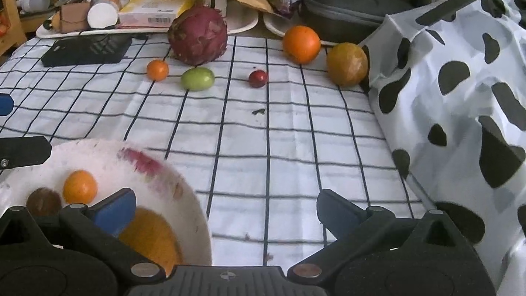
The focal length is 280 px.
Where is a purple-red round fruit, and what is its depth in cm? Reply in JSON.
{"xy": [198, 40], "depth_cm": 31.5}
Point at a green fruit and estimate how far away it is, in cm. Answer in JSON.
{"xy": [198, 78], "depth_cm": 30.7}
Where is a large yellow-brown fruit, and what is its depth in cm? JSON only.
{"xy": [153, 238], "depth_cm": 15.6}
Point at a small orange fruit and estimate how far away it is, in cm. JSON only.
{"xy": [80, 186], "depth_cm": 19.4}
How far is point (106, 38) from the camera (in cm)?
39.6
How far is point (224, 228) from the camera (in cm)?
20.2
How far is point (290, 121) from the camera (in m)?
0.28
